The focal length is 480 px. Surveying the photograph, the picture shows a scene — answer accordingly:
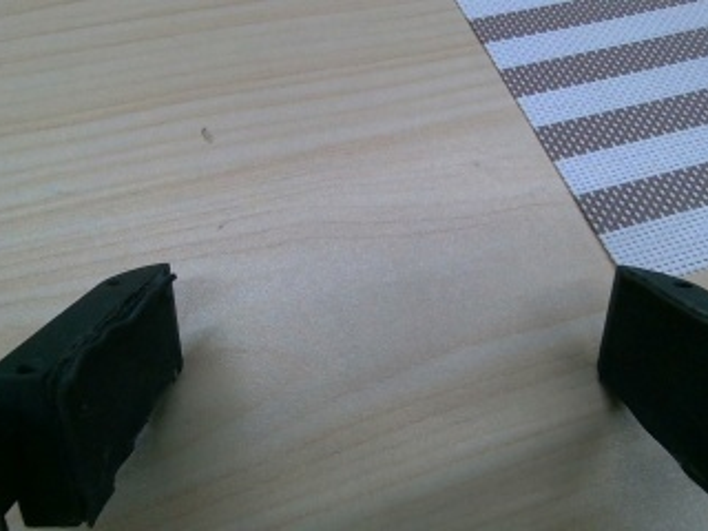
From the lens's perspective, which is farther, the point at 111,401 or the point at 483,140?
the point at 483,140

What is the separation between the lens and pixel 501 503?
0.286ft

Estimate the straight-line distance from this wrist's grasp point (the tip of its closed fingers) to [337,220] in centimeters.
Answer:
2.2

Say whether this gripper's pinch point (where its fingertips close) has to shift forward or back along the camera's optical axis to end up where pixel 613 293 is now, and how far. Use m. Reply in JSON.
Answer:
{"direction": "back", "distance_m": 0.032}

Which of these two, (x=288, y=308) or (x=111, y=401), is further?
(x=288, y=308)

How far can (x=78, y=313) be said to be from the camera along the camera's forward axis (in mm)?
70

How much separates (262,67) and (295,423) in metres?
0.100

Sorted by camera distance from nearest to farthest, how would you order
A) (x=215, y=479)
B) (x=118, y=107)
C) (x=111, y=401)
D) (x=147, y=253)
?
(x=111, y=401)
(x=215, y=479)
(x=147, y=253)
(x=118, y=107)

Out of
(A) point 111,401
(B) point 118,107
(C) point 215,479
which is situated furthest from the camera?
(B) point 118,107

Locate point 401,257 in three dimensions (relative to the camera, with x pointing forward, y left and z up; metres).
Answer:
(0.110, -0.011, 0.002)

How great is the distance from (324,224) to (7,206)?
0.253 ft

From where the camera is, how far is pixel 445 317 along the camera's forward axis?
10.3cm

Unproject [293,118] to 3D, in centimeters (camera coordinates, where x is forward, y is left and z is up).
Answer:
(12.9, 1.6, 4.0)

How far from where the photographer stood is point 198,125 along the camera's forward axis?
0.127 m

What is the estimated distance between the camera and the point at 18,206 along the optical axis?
0.377ft

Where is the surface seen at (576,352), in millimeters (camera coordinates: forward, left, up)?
(100, -46, -18)

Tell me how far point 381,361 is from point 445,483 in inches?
1.01

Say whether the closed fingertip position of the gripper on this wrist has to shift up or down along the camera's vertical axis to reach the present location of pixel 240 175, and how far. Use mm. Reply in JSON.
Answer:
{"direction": "up", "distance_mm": 30}

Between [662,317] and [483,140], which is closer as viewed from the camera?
[662,317]

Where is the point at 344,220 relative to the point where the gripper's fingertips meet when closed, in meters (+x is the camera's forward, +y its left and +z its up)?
(0.001, 0.011, 0.018)

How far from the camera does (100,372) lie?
2.55 inches

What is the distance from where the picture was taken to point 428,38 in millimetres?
144

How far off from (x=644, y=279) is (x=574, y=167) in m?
0.055

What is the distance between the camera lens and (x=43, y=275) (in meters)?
0.107

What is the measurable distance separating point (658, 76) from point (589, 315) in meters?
0.082

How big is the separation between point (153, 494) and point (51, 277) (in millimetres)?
54

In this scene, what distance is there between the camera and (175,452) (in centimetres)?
9.0
